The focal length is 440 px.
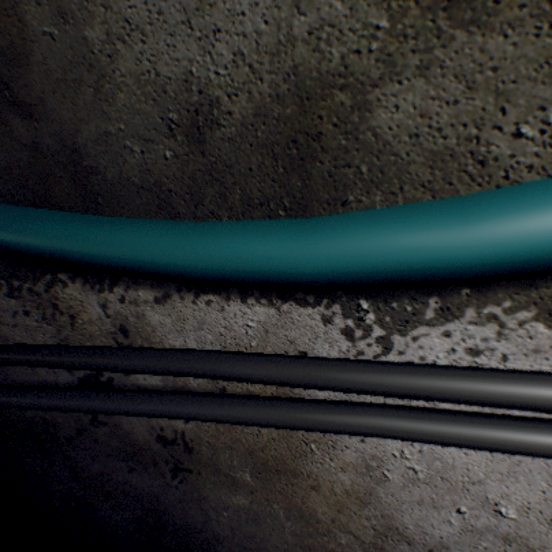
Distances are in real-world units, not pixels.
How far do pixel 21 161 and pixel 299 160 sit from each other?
71 centimetres

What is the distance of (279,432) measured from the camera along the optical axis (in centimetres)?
108

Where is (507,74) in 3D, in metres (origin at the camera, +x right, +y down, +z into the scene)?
(0.31, -0.27, 0.64)

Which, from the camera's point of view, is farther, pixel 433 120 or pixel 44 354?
pixel 44 354

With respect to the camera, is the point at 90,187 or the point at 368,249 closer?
the point at 368,249

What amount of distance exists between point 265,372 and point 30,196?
29.3 inches

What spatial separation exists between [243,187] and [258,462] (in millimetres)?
741

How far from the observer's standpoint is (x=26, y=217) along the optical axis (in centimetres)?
95

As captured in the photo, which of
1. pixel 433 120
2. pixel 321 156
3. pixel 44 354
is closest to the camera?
pixel 433 120

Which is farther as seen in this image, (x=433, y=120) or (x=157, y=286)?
(x=157, y=286)

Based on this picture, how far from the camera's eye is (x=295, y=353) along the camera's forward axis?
3.17 feet

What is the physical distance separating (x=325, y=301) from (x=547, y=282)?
0.38 metres

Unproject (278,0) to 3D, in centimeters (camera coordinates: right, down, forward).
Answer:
(0, -41, 72)

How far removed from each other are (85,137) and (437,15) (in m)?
0.71

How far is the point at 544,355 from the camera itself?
75 cm

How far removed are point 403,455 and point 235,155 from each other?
2.39ft

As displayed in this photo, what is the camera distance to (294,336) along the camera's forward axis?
0.95 m

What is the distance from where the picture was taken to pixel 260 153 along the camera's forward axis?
826 mm

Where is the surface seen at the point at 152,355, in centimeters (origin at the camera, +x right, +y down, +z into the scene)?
(-30, 20, 103)

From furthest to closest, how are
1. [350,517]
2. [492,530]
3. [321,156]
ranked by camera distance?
[350,517] > [492,530] > [321,156]

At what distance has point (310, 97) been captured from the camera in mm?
754

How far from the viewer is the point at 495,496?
2.92 feet

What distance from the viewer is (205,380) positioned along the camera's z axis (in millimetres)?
1118
